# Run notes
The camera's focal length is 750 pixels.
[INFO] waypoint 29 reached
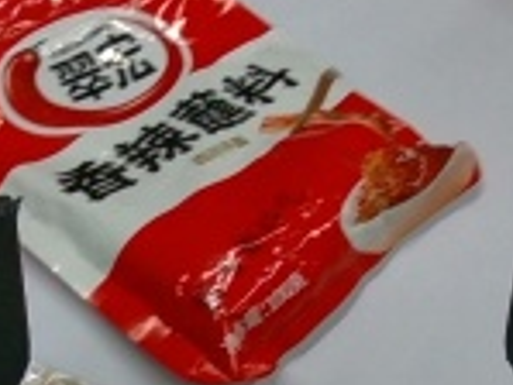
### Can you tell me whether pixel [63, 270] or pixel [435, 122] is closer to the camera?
Pixel [63, 270]

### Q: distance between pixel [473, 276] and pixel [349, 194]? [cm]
About 5.4 centimeters

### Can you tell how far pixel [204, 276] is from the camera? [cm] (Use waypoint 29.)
About 22.7 centimeters

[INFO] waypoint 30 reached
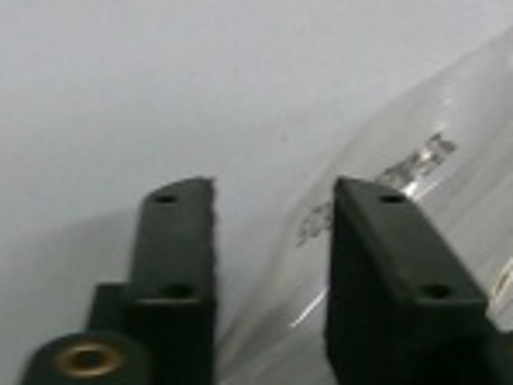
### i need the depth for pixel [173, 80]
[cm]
About 12.5 centimeters

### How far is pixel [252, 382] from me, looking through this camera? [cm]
About 8.9 centimeters

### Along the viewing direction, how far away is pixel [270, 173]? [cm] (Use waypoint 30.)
About 11.1 centimeters

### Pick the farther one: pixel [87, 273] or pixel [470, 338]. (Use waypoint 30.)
Pixel [87, 273]

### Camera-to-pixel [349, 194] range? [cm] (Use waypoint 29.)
About 25.3 centimeters

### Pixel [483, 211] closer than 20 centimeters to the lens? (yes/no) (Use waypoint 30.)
Yes

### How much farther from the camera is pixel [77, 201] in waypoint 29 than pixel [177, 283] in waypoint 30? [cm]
17.4 centimeters

